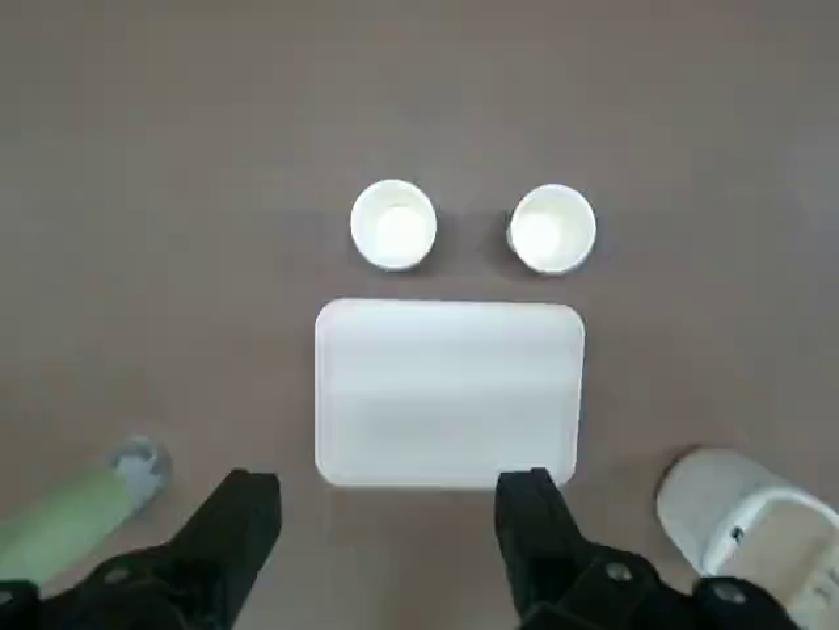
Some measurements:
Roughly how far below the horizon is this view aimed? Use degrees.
84 degrees

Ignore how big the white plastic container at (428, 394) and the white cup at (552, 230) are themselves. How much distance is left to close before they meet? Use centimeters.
4 cm

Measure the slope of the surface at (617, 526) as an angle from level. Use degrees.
0 degrees

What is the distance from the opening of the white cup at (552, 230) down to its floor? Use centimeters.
10 cm

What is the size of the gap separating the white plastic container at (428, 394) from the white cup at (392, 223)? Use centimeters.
4 cm

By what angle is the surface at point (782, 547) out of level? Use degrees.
18 degrees

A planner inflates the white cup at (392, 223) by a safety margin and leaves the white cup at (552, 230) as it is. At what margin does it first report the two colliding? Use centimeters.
8 cm

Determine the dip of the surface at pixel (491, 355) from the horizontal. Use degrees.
0 degrees

